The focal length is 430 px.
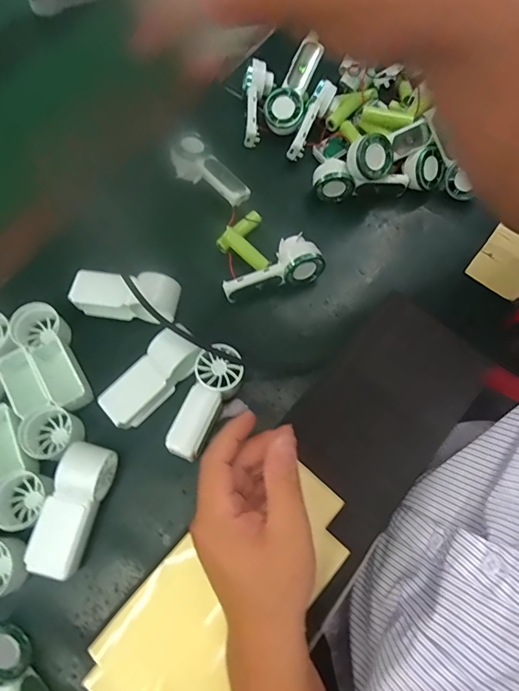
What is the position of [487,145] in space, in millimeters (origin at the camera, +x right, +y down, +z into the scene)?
(133, -116, 252)

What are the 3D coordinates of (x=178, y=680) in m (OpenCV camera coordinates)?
(-0.057, 0.236, 0.304)

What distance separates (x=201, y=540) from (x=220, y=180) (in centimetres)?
31.3

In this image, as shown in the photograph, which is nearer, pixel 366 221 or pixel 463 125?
pixel 463 125

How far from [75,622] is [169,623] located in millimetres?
69

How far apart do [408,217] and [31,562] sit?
0.441m

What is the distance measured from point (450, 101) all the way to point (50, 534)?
372 mm

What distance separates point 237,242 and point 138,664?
1.124ft

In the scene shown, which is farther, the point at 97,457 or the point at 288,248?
the point at 288,248

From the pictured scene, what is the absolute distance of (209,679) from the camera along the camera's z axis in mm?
305

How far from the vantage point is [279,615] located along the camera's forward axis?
25.5cm

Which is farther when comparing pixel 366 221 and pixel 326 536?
pixel 366 221

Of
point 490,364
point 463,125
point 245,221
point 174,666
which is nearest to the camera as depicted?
point 463,125

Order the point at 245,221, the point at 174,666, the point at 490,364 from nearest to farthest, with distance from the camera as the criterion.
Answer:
the point at 174,666 < the point at 490,364 < the point at 245,221

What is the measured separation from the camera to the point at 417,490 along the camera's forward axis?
0.364 meters

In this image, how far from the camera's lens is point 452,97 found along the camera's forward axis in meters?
0.219

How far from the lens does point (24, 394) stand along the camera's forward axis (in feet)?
1.187

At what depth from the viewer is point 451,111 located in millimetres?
232

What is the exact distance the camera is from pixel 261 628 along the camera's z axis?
25.1 centimetres

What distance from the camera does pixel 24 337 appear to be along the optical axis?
384mm

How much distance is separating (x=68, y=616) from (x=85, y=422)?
5.59 inches

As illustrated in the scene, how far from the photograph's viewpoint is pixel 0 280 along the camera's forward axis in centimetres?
46.7

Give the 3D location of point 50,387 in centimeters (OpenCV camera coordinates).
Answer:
(-17.6, 3.6, 36.5)
